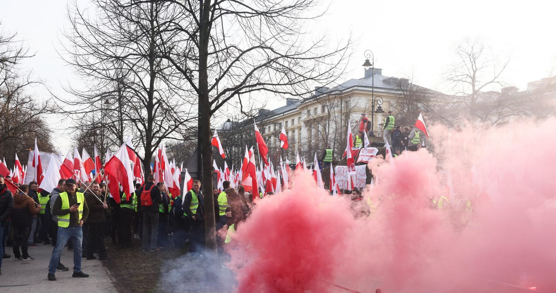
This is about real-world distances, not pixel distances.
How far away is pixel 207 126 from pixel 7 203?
453 cm

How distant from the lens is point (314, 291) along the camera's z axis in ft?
16.9

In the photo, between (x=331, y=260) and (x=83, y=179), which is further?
(x=83, y=179)

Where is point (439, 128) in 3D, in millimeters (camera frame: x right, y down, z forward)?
(4412, -505, 11586)

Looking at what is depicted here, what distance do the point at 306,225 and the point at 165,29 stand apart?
481 centimetres

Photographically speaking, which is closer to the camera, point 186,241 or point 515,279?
point 515,279

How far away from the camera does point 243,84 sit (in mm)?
8172

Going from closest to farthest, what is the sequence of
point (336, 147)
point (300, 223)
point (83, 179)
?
point (300, 223)
point (83, 179)
point (336, 147)

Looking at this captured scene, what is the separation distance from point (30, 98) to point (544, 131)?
3537cm

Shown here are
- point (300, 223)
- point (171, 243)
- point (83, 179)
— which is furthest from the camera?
point (83, 179)

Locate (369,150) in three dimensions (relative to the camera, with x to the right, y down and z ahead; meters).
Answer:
(3.70, 0.17, 17.17)

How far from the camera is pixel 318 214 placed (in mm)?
5348

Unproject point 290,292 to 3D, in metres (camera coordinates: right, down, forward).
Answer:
(0.15, 1.74, 5.07)

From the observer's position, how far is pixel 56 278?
26.7 feet

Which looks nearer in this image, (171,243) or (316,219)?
(316,219)

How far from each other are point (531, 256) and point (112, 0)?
801 centimetres

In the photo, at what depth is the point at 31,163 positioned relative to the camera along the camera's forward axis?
1524cm

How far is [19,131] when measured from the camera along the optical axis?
29.6 m

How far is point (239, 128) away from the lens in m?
33.3

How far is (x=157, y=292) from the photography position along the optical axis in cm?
667

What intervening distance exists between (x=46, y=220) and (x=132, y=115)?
4.90 meters

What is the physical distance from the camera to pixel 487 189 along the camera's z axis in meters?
6.84

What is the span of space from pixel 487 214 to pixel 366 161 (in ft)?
34.2
